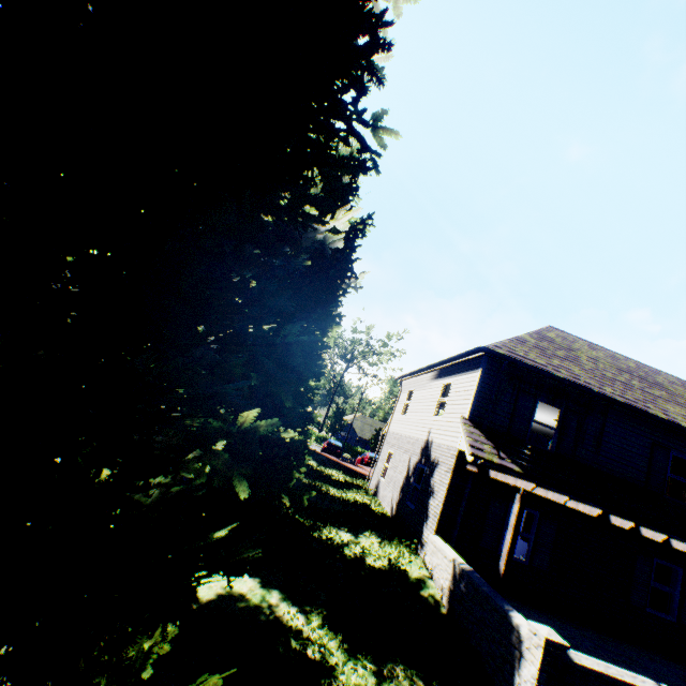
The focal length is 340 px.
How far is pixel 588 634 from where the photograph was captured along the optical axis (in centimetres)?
962

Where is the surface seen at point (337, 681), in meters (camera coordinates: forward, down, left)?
(5.71, 5.63, 0.10)

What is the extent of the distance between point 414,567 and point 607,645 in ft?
17.6

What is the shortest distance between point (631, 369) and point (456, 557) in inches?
535

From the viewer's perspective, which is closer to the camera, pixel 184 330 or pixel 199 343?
pixel 184 330

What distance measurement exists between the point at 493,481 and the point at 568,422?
336 centimetres

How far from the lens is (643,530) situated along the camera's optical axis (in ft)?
26.6

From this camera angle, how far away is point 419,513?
1192 centimetres

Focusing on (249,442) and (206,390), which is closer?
(206,390)

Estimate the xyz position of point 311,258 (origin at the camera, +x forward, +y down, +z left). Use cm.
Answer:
(652, -160, 60)

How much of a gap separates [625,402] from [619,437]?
122 cm

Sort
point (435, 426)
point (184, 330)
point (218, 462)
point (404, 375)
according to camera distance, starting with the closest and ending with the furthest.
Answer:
point (184, 330)
point (218, 462)
point (435, 426)
point (404, 375)

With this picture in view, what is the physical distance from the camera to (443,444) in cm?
1224

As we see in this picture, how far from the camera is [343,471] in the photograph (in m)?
23.3

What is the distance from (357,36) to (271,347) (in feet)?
6.97

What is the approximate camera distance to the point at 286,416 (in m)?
6.31

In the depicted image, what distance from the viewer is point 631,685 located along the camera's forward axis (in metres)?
5.50

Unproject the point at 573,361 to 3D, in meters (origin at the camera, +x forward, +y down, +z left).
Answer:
(13.71, 0.75, -9.23)

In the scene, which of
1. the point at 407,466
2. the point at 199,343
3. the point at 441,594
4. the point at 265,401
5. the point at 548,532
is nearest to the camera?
the point at 199,343

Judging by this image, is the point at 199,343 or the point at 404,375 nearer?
the point at 199,343

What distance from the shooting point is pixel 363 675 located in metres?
5.88

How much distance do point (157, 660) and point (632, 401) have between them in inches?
589

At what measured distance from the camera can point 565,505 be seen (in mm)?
7875
